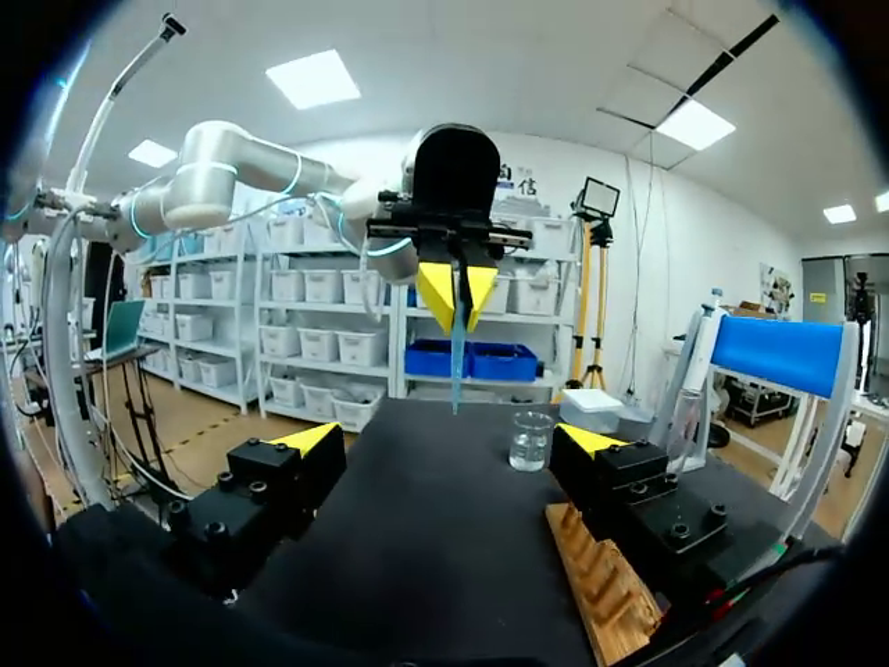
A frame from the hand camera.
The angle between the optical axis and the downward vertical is 83°.
